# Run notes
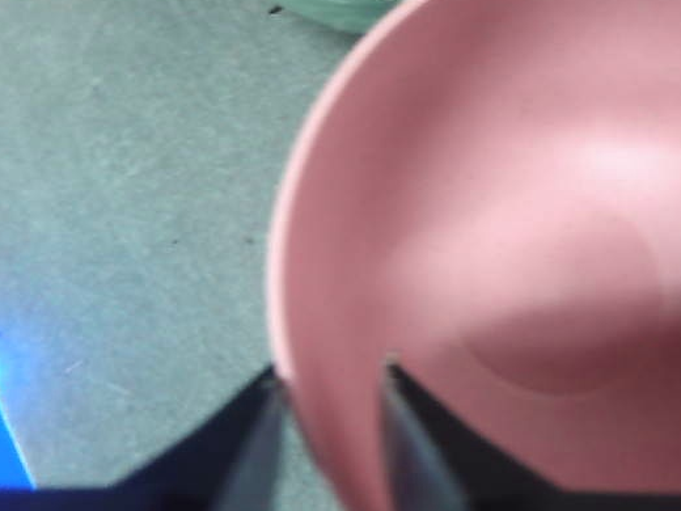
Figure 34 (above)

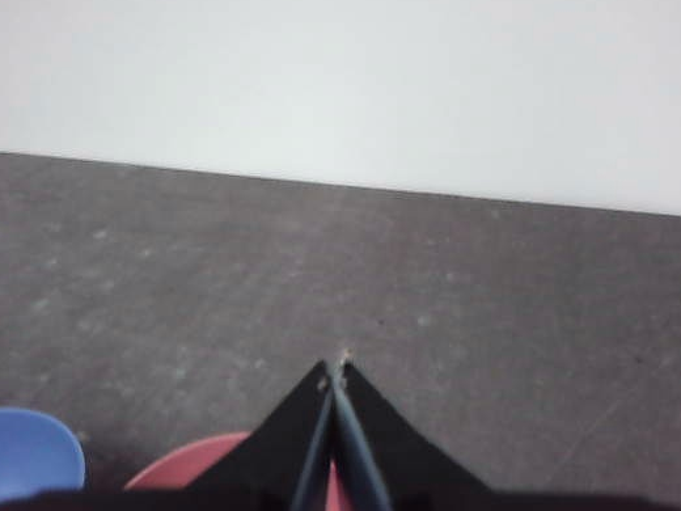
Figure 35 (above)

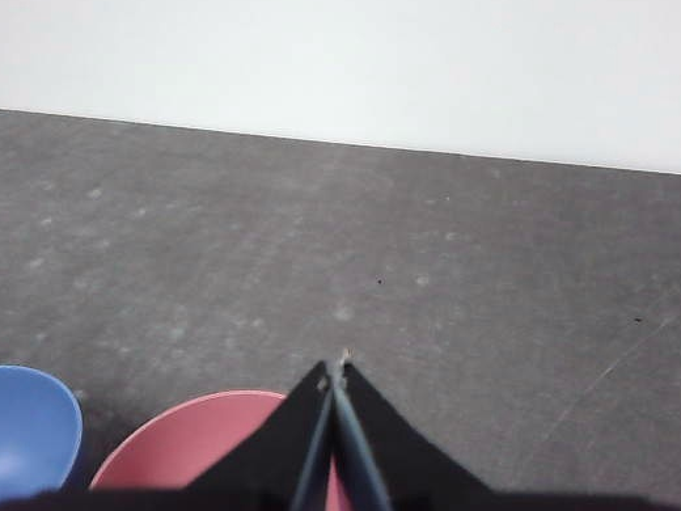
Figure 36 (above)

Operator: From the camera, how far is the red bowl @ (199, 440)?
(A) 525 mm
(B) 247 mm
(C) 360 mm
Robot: C
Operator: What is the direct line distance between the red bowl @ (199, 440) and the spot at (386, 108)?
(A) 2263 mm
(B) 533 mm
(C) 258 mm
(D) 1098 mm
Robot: B
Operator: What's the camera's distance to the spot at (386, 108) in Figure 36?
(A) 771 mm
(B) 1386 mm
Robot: A
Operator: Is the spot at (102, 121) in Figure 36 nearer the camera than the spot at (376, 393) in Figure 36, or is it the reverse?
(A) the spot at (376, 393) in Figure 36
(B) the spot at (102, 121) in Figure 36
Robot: A
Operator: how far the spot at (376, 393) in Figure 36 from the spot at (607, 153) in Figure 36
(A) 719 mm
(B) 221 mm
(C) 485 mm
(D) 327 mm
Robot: A
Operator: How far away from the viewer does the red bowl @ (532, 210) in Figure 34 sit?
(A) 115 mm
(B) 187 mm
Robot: B
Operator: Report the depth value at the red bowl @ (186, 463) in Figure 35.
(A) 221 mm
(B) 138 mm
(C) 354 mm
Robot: C
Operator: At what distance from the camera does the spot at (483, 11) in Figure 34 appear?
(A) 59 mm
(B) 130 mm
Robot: B
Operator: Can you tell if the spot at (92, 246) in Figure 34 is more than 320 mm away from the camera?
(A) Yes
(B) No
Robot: B
